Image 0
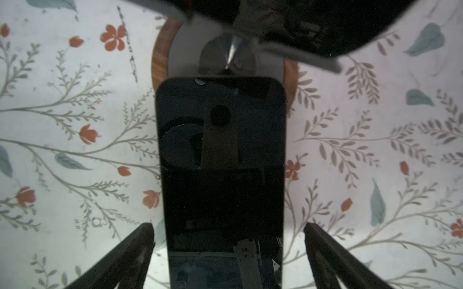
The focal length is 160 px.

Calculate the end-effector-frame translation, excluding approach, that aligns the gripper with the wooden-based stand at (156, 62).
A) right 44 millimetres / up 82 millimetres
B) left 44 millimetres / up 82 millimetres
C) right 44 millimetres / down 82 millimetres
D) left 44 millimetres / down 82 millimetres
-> B
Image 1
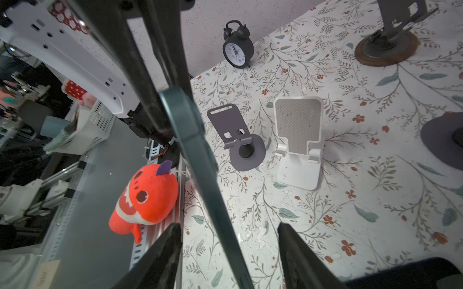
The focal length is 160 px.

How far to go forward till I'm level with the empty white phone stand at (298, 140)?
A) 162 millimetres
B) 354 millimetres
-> A
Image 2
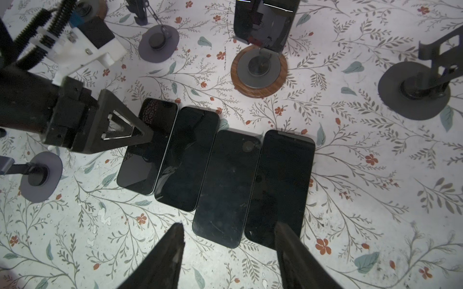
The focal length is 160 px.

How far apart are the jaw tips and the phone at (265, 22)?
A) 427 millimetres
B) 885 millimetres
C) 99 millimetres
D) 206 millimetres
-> D
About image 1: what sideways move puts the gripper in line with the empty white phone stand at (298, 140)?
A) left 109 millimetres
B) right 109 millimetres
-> B
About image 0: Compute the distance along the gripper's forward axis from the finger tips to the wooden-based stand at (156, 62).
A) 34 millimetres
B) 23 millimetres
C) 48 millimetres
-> C
